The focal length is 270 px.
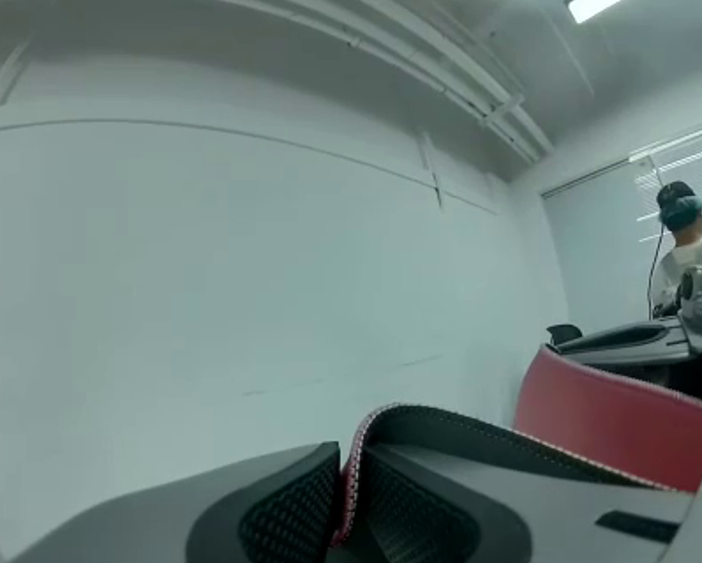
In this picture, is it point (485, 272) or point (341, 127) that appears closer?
point (341, 127)

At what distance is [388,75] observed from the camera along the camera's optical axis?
180.2 cm

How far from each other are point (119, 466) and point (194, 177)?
101.0 centimetres

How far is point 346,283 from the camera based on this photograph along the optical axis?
1.122 m

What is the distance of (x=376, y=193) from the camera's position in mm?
1354

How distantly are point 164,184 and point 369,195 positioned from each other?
90.3 cm

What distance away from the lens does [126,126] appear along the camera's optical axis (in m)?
0.773

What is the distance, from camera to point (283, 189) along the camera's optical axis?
1070 mm

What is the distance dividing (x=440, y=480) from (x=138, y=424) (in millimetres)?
919

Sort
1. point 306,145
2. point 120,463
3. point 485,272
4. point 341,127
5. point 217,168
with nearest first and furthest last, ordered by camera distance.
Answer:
point 120,463 → point 217,168 → point 306,145 → point 341,127 → point 485,272

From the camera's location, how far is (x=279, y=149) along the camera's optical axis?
1.111 metres

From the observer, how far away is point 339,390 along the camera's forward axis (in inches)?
38.63

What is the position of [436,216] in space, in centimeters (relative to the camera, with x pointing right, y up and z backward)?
(51.4, 40.0, -157.4)

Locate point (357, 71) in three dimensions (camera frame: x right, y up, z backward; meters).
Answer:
(0.049, 1.435, -1.605)

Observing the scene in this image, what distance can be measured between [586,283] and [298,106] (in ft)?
8.078

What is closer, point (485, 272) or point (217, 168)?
point (217, 168)

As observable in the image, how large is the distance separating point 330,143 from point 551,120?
7.424 feet

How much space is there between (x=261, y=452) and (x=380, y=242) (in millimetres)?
1023

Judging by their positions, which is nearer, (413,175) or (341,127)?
(341,127)

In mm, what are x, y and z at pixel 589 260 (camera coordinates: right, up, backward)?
(1994, 235, -1822)

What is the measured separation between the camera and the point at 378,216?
1.318m

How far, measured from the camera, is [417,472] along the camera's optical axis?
7.9 cm

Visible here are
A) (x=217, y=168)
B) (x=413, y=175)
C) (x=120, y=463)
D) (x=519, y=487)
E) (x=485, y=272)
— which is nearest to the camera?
(x=519, y=487)
